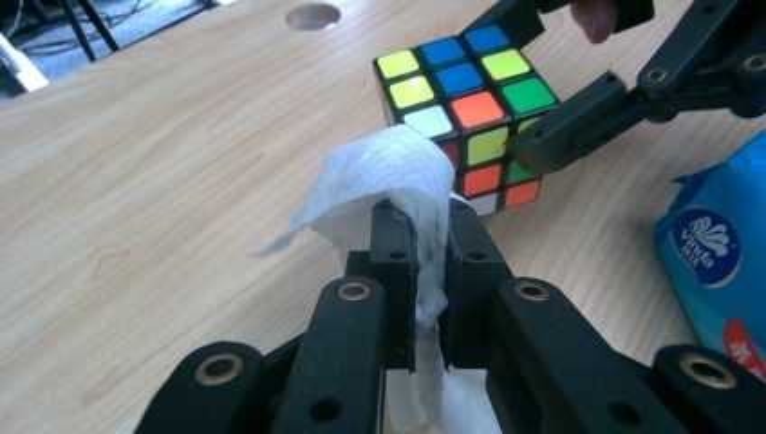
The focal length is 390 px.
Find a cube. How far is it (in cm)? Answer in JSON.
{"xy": [463, 89], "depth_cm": 14.2}
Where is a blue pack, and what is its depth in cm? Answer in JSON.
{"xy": [710, 230], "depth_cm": 16.0}
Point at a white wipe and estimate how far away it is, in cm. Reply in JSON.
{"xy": [392, 165], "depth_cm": 8.6}
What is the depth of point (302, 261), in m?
0.202
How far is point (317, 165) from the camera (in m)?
0.241
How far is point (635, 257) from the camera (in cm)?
19.9
